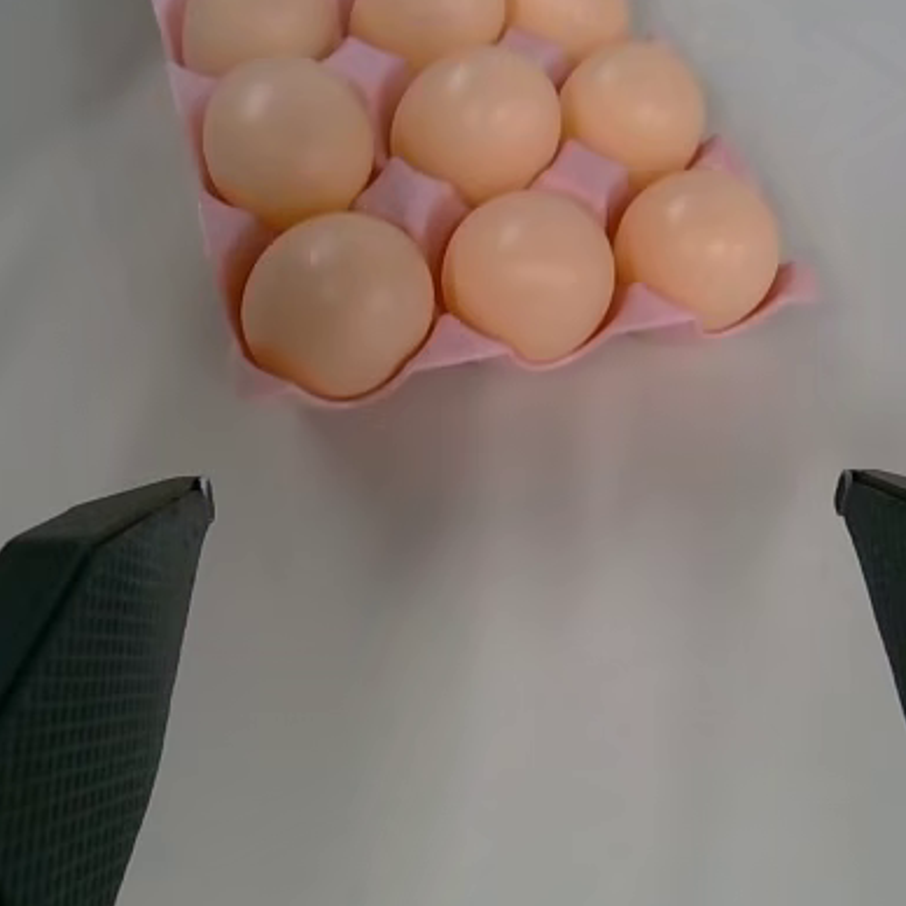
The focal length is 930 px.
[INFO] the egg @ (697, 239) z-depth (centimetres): 20.2
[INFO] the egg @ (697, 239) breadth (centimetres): 3.6
